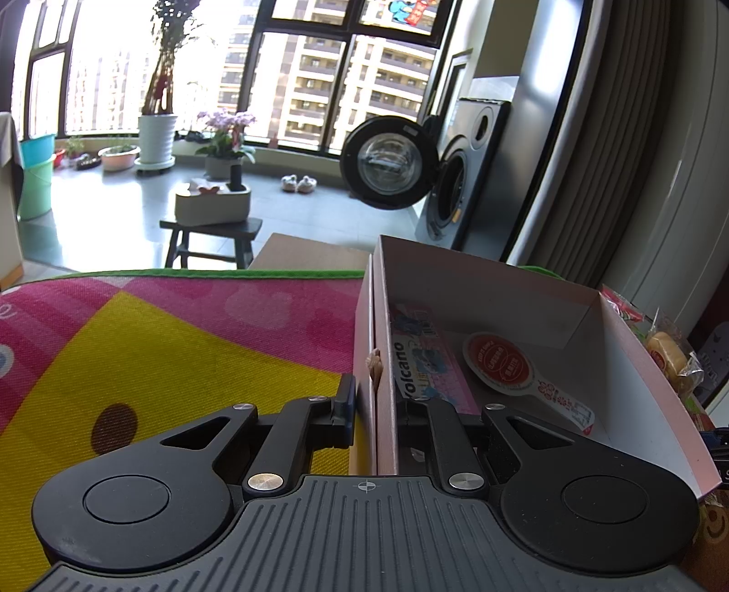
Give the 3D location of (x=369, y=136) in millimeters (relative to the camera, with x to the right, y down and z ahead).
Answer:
(26, -815, 1564)

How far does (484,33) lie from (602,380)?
1.833 m

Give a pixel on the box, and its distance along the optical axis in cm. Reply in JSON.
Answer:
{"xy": [382, 345], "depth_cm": 12.7}

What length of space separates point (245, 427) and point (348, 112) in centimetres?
255.0

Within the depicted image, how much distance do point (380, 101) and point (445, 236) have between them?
1413mm

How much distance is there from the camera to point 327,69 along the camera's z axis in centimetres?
202.3

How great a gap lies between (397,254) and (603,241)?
2.841 ft

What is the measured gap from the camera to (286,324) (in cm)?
22.4

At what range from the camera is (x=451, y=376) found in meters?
0.187

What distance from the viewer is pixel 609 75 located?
1.744 feet

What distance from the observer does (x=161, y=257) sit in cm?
120.4

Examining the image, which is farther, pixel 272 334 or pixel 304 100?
pixel 304 100

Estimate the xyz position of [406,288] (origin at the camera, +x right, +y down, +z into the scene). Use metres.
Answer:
(0.029, -0.008, 0.236)

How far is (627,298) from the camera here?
69.5cm

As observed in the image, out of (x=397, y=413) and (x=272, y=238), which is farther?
(x=272, y=238)

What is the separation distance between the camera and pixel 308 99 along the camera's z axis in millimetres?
2156

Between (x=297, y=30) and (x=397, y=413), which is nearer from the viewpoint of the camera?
(x=397, y=413)

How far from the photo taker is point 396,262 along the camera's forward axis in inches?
8.81
